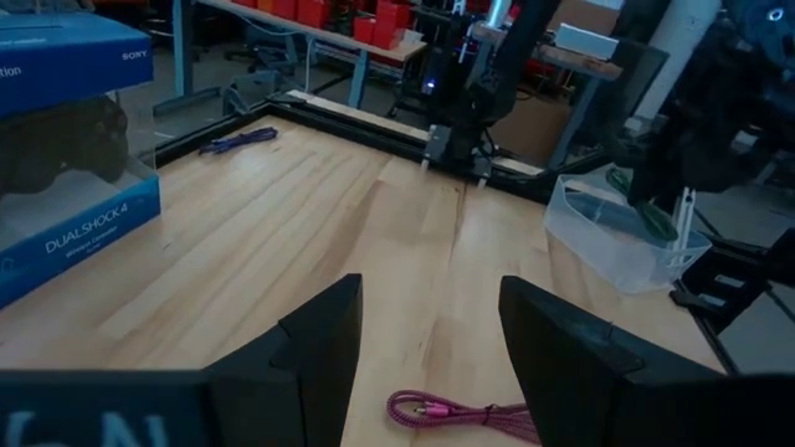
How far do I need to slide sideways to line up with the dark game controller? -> 26.7 cm left.
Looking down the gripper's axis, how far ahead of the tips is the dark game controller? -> Close to 21.3 cm.
